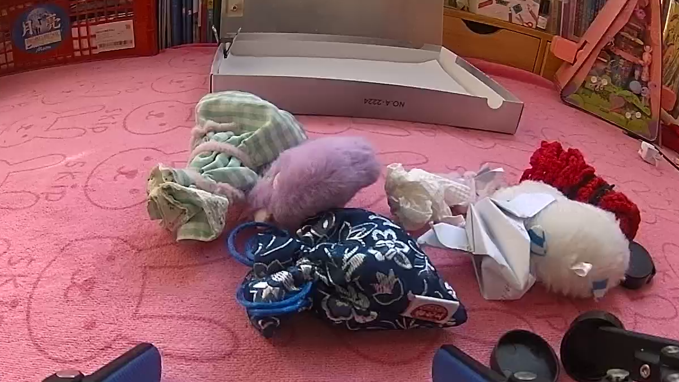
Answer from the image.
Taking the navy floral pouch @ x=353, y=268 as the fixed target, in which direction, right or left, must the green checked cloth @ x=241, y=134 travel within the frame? right
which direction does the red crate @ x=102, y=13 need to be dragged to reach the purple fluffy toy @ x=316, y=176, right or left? right
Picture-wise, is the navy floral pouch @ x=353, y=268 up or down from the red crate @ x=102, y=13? down
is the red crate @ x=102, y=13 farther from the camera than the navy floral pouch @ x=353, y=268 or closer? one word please farther
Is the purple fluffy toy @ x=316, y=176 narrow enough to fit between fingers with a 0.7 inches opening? no
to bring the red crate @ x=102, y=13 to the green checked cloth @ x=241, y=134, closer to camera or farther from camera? closer
